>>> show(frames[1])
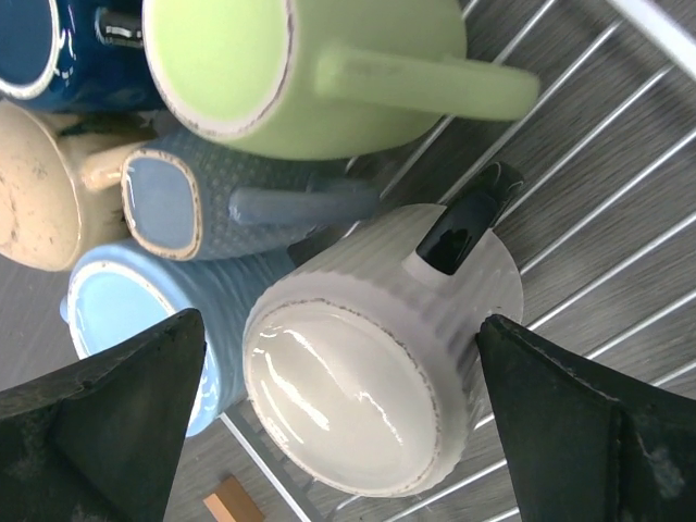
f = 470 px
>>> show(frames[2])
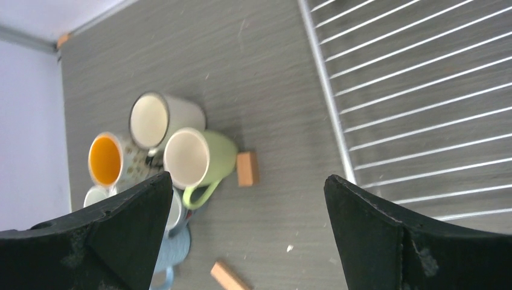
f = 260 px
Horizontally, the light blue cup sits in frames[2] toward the left.
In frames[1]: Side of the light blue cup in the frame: left.
